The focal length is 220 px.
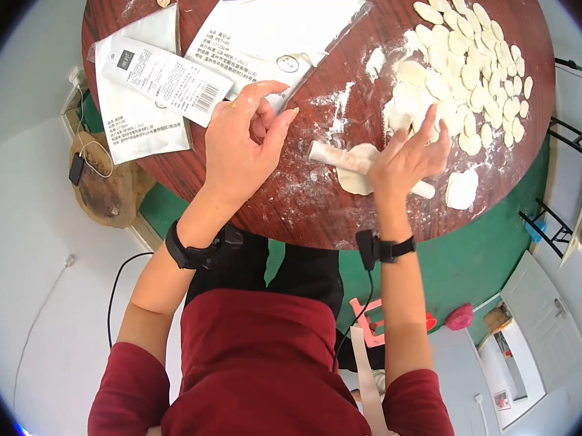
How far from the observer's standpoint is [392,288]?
314 millimetres

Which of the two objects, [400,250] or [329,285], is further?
[329,285]

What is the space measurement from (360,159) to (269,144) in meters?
0.175

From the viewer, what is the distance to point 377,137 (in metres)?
0.337

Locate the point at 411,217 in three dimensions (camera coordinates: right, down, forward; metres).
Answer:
(0.261, -0.002, 0.435)

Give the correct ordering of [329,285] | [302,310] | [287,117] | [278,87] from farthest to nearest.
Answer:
[329,285], [302,310], [287,117], [278,87]

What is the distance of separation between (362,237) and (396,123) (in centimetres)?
20.4

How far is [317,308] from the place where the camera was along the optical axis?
1.502 feet

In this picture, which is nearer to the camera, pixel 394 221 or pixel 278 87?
pixel 278 87

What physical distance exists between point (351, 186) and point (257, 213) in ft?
0.596

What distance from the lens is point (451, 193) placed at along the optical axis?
400 mm

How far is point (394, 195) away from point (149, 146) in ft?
1.337

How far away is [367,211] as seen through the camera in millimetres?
423

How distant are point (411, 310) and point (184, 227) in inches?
13.40

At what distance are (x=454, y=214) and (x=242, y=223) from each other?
0.487 metres

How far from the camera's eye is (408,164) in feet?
0.944

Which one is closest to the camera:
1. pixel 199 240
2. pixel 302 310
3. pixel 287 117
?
pixel 287 117

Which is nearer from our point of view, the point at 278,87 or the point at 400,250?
the point at 278,87

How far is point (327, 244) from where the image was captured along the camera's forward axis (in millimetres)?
473

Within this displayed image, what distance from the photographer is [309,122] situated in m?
0.326

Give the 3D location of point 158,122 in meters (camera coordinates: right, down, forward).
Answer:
(-0.212, -0.152, 0.288)

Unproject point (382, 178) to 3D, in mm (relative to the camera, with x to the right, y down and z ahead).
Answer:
(137, -60, 313)

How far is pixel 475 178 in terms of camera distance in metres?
0.376
